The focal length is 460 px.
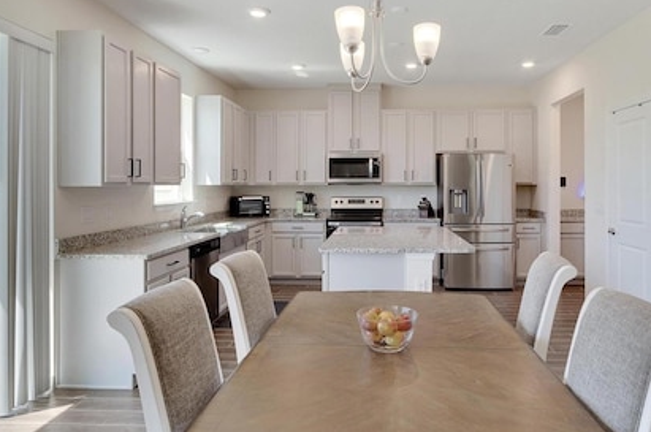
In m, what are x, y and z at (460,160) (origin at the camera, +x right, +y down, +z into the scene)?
(1.64, -0.68, 5.38)

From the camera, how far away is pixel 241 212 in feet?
19.9

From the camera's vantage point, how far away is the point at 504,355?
139cm

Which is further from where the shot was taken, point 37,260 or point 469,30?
point 469,30

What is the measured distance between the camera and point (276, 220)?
19.4 ft

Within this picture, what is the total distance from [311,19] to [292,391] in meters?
3.13

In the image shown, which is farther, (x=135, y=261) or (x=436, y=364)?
(x=135, y=261)

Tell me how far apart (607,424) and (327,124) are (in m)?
5.19

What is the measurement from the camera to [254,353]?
1500 millimetres

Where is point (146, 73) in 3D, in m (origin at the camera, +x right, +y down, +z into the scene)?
(-1.33, -1.09, 3.57)

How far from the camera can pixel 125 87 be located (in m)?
3.31

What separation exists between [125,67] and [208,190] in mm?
2398

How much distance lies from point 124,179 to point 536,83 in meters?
4.90

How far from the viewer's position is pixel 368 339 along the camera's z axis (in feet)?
4.81

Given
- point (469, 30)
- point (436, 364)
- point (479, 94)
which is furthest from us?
point (479, 94)

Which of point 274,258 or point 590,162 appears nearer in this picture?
point 590,162

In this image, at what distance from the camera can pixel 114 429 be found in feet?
8.61

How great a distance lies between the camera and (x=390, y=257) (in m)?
3.02

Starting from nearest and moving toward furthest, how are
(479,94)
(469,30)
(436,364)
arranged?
(436,364), (469,30), (479,94)

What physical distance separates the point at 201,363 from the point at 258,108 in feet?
17.5

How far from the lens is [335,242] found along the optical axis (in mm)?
2995

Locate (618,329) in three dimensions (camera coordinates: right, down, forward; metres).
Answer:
(0.79, 0.31, 1.18)

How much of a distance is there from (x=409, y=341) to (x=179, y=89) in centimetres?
334
